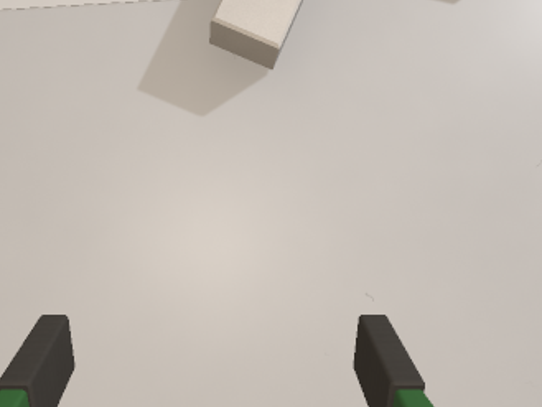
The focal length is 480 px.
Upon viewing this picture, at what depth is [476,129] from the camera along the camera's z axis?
0.222 metres

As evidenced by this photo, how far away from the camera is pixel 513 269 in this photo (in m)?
0.211

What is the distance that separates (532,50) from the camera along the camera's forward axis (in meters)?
0.234

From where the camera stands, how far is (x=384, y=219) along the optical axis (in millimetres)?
207

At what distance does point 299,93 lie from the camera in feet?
0.698

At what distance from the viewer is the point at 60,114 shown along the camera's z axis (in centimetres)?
19.5

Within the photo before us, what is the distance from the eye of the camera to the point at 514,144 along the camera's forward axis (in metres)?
0.223
